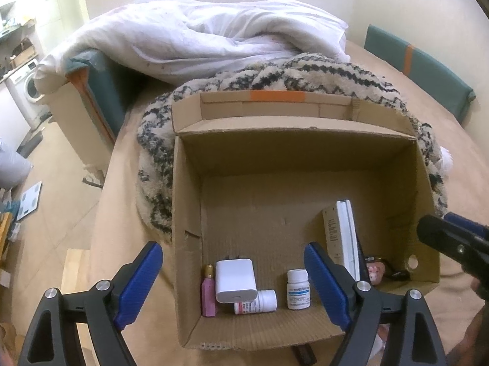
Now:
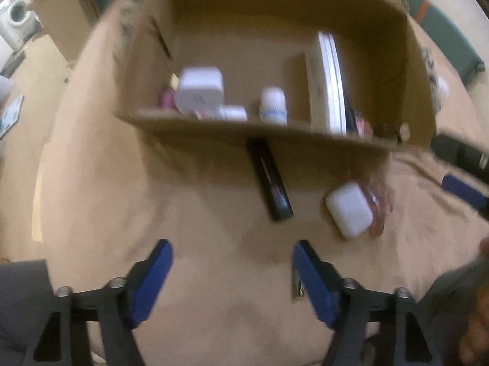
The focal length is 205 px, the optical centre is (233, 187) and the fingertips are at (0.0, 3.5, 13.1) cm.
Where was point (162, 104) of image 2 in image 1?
[204, 298]
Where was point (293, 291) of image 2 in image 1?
out of view
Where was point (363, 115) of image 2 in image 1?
[376, 258]
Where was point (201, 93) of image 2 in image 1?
[238, 293]
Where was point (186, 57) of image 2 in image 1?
[215, 236]
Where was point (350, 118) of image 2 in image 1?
[364, 271]
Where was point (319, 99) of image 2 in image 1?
[337, 266]
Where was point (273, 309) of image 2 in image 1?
out of view
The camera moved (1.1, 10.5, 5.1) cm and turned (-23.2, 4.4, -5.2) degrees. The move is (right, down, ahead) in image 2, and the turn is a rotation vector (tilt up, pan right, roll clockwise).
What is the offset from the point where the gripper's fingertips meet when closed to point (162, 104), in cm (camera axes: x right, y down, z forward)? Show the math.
Same point in image 1: (204, 298)
Lens distortion: too large to triangulate
Depth ≈ 18.1 cm
Right of the camera ≈ -6.9 cm
Down from the camera ≈ -8.1 cm
From the fingertips = (right, down, depth) - fingertips = (-6.9, -8.1, 18.1) - (0.0, 3.5, 13.1) = (-6.9, -11.6, 5.0) cm
Between the fingers? no
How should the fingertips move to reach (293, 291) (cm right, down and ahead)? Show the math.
Same point in image 1: out of view, so can't triangulate
Depth ≈ 17.0 cm
Right of the camera ≈ 5.7 cm
Down from the camera ≈ 9.8 cm
From the fingertips = (right, down, depth) - fingertips = (5.7, 9.8, 17.0) - (0.0, 3.5, 13.1) = (5.7, 6.3, 3.9) cm
Between the fingers? no
